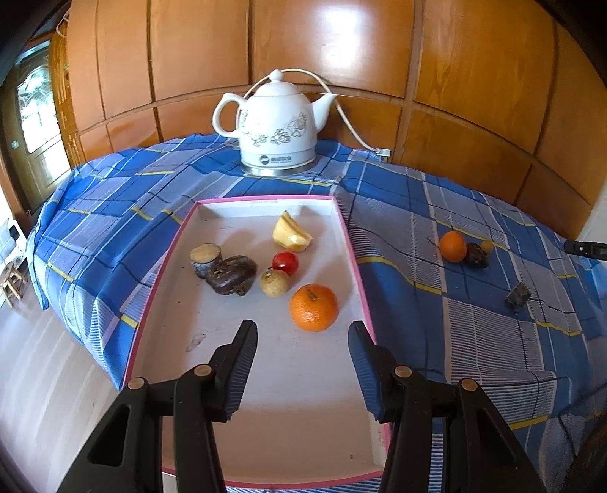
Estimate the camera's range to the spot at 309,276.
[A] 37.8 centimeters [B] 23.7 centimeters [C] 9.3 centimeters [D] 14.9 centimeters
B
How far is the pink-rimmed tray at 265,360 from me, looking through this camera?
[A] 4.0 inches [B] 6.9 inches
B
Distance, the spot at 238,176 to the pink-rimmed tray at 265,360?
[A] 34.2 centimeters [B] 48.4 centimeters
A
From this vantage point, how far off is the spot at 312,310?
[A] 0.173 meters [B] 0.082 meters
A
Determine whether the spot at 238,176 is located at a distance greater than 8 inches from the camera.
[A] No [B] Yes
B
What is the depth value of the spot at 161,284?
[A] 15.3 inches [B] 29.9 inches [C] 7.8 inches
C
